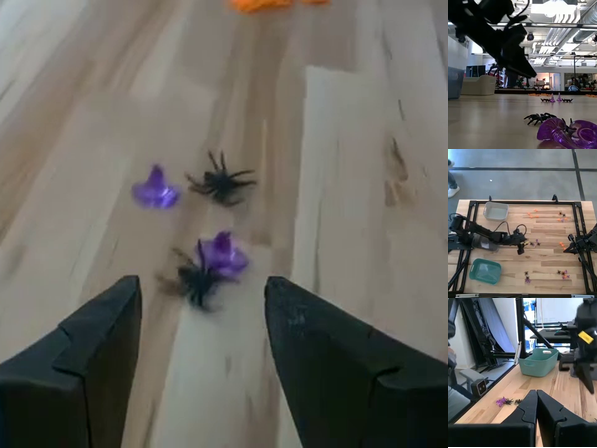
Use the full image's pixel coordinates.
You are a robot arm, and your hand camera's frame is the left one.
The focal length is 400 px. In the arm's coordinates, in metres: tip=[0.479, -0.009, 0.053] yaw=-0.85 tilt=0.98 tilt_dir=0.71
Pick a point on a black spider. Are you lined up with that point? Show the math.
Black spider: at (199, 285)
Where the gripper would land if it went straight down: (195, 366)
Offset right in the picture: about 0.003 m
Offset up in the picture: about 0.035 m
Picture right, in the arm's axes = (cos(yaw), sin(yaw)) = (cos(-0.85), sin(-0.85)) = (0.660, -0.751)
Picture up, in the arm's axes = (-sin(yaw), cos(yaw)) = (0.751, 0.660)
Move = offset right * picture right + offset up * picture up = 0.003 * (0.660, -0.751) + 0.035 * (0.751, 0.660) = (0.028, 0.021) m
Target = tip + move = (0.479, -0.009) + (0.028, 0.021) = (0.507, 0.012) m
Length of the move = sqrt(0.028^2 + 0.021^2) = 0.035 m
Lined up (within 0.02 m)? 0.035 >= 0.02, so no
